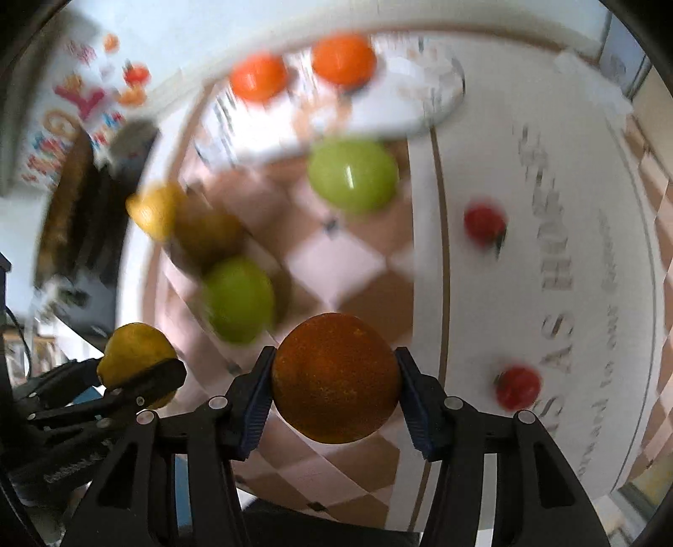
<question>Estimate how far the spot at pixel (340,296) lies from the spot at pixel (528,322) in the physical scene. Measure in inches.</question>
<answer>5.4 inches</answer>
<question>Estimate how far the spot at pixel (305,178) lies from the spot at pixel (472,211) in the physical scene. Measure in inches.</question>
<answer>5.4 inches</answer>
<question>Estimate how far the spot at pixel (480,356) lies from the spot at pixel (111,312) in the physical scene. Measure in inches.</question>
<answer>18.1 inches</answer>
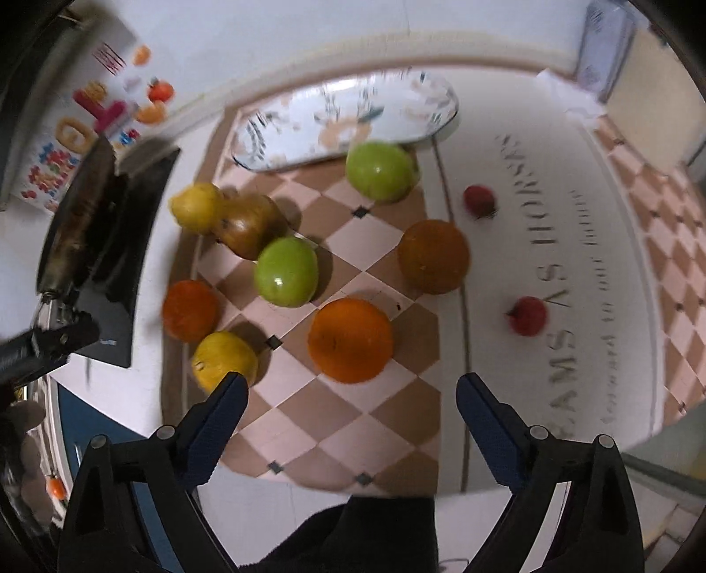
<question>Estimate how far the spot at pixel (260,442) lies from the spot at pixel (398,238) in the physical scene. Measure in inches.</question>
<answer>8.5 inches</answer>
<question>Estimate how far the spot at pixel (333,408) lies from the spot at pixel (398,84) in the physical scene. Measure in inches.</question>
<answer>14.6 inches</answer>
<question>Estimate how far the spot at pixel (283,165) lies from the spot at pixel (233,485) in the physical scene. Measure in inches.</question>
<answer>45.3 inches</answer>
